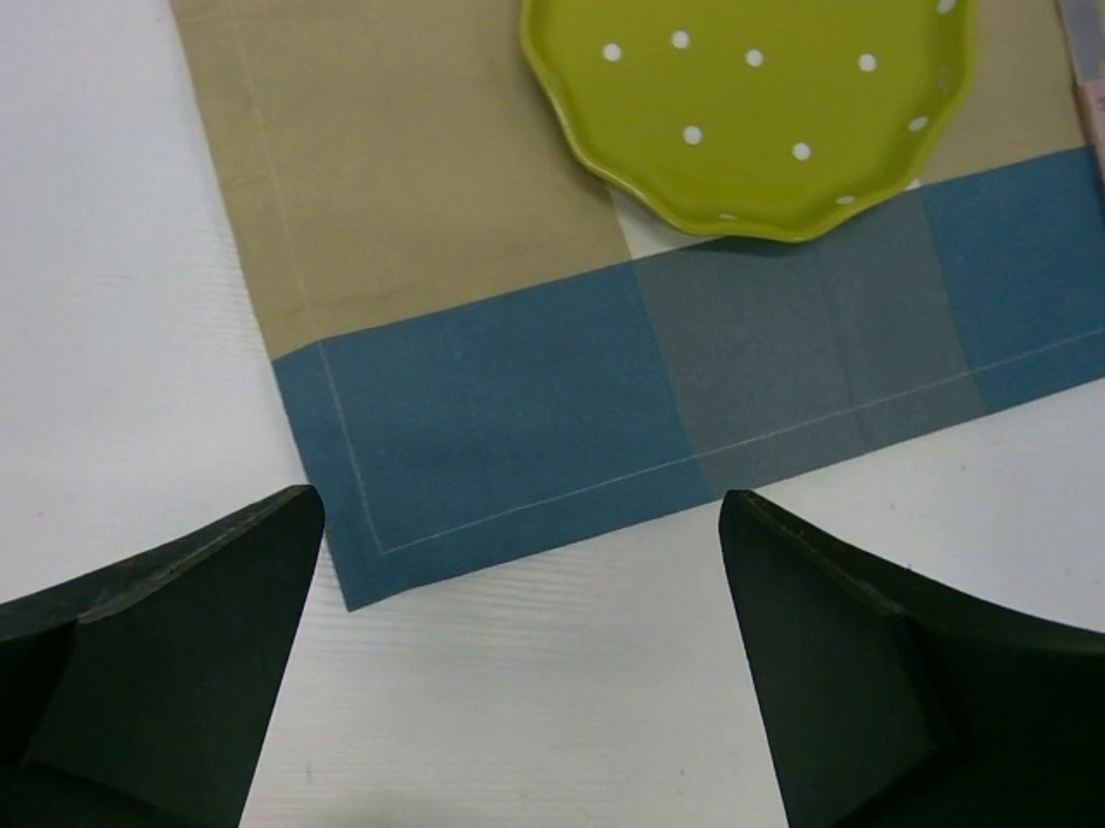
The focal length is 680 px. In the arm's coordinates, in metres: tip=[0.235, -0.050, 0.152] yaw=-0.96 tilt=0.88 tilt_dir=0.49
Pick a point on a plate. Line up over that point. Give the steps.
Plate: at (758, 104)
Spot straight below the gripper: (485, 460)
Offset right in the picture ≈ 0.114 m
Offset up in the picture ≈ 0.152 m
Picture right, in the arm's axes = (cos(yaw), sin(yaw)) = (cos(-0.96), sin(-0.96)) = (0.574, -0.819)
Picture up, in the arm's axes = (-sin(yaw), cos(yaw)) = (0.819, 0.574)
Move = offset right * picture right + offset up * picture up = 0.114 * (0.574, -0.819) + 0.152 * (0.819, 0.574) = (0.190, -0.006) m
New position = tip + move = (0.235, -0.050) + (0.190, -0.006) = (0.425, -0.056) m
Length of the move = sqrt(0.190^2 + (-0.006)^2) = 0.190 m
Already lined up (within 0.02 m)? 0.190 >= 0.02, so no
